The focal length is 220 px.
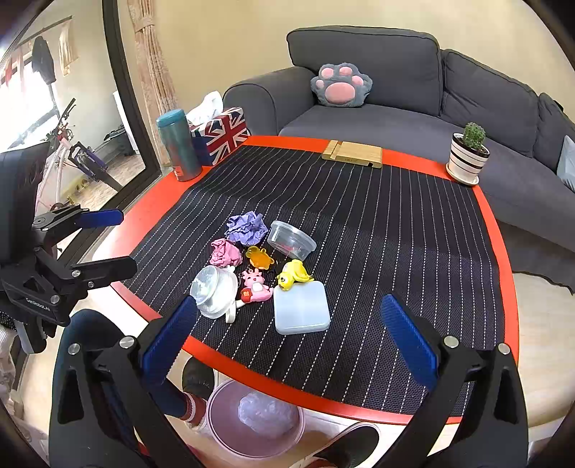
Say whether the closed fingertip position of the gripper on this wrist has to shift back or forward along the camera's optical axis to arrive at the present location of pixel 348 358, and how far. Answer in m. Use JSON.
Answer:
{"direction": "forward", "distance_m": 0.059}

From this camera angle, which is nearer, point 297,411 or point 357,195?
point 357,195

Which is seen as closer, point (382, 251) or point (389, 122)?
point (382, 251)

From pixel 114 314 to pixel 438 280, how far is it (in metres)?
1.198

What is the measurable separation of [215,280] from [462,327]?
28.7cm

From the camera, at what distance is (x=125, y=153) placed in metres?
2.091

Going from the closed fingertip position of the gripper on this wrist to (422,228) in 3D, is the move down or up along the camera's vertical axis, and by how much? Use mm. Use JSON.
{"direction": "up", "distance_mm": 43}

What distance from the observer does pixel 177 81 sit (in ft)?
3.435

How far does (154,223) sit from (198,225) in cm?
10.7

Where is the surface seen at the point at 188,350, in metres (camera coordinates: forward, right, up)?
(0.203, -0.111, -0.131)

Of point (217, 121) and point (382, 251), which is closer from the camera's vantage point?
point (382, 251)

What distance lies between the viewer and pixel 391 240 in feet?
0.927

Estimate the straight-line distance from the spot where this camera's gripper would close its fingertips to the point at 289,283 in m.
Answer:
0.101

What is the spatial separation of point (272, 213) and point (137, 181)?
1495 mm

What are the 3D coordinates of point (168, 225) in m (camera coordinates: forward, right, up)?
(0.353, -0.212, 0.013)

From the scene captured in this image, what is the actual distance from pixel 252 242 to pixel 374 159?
0.304 m

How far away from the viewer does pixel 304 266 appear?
10.69 inches

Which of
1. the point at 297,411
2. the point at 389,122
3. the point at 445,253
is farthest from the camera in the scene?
the point at 389,122

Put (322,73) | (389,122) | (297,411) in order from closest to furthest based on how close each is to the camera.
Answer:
(297,411) → (389,122) → (322,73)

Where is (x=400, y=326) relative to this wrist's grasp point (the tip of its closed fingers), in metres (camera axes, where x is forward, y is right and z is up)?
(-0.044, 0.050, -0.006)

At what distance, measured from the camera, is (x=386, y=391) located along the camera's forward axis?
0.156 m

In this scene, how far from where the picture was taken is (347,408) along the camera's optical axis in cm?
15.2

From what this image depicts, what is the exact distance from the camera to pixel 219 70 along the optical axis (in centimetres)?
100.5

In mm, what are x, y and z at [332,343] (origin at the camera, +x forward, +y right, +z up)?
(202, 45, -111)

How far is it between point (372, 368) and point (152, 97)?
1587 mm

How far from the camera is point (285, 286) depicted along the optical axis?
22.6cm

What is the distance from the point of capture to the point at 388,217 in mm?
314
